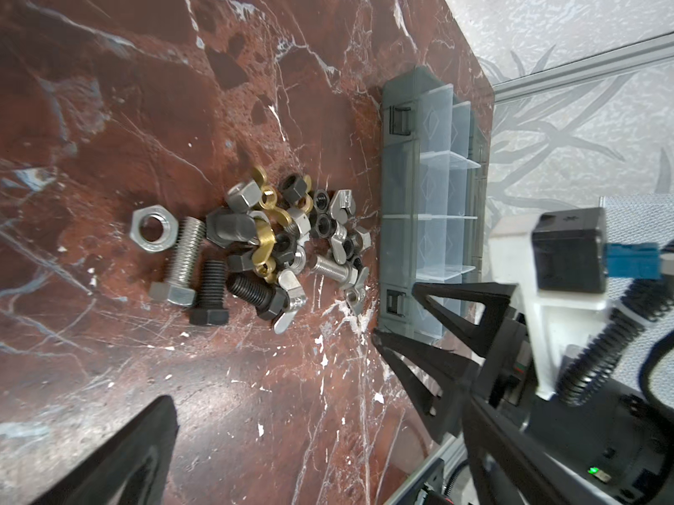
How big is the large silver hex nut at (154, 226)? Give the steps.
Real size: about 2.5 cm
Edge pixels: (150, 252), (158, 205)
Size in pixels = sqrt((158 - 150)^2 + (252 - 205)^2) = 48 px
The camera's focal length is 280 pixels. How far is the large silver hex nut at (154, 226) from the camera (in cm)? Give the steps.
Depth = focal length * real size / size in pixels = 280 * 2.5 / 48 = 14.6 cm
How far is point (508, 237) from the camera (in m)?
0.141
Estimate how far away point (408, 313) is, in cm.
32.1
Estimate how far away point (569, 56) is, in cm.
57.9
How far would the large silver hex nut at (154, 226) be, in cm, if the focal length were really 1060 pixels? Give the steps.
Depth = focal length * real size / size in pixels = 1060 * 2.5 / 48 = 55.2 cm
